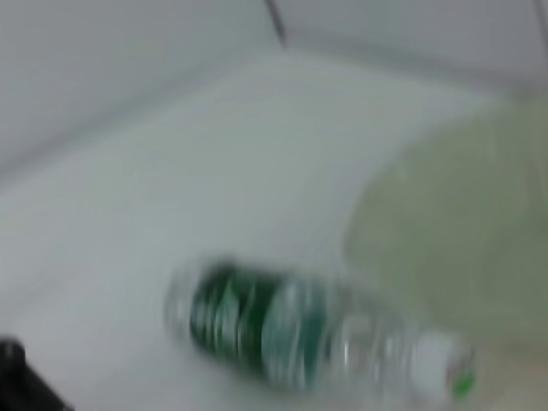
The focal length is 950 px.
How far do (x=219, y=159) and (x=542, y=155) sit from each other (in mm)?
307

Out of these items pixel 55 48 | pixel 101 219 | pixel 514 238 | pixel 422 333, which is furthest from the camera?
pixel 55 48

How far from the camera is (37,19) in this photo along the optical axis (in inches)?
35.54

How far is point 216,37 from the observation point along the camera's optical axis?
997mm

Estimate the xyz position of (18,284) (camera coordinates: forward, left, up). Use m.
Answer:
(0.724, 0.192, -0.059)

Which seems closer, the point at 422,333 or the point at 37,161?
the point at 422,333

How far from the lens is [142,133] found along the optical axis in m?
0.915

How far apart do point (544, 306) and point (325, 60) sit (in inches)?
18.56

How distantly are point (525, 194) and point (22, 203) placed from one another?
1.548ft

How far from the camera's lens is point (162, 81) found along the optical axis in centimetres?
98.6

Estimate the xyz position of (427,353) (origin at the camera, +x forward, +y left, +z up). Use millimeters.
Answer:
(435, -69, -66)

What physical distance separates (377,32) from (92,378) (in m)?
0.430

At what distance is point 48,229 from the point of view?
79.6 centimetres

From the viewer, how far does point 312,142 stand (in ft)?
2.533

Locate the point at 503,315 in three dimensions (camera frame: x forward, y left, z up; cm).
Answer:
(50.7, -12.0, -5.8)

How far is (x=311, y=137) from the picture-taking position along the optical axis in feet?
2.567

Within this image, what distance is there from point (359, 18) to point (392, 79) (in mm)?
77

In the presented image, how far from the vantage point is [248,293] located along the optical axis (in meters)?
0.495

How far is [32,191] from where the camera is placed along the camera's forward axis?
0.876 m

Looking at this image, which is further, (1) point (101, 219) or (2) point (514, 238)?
(1) point (101, 219)

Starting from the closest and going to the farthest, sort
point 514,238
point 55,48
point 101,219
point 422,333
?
1. point 422,333
2. point 514,238
3. point 101,219
4. point 55,48

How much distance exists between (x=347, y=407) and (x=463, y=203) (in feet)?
0.508

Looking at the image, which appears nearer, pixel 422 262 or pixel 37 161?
pixel 422 262
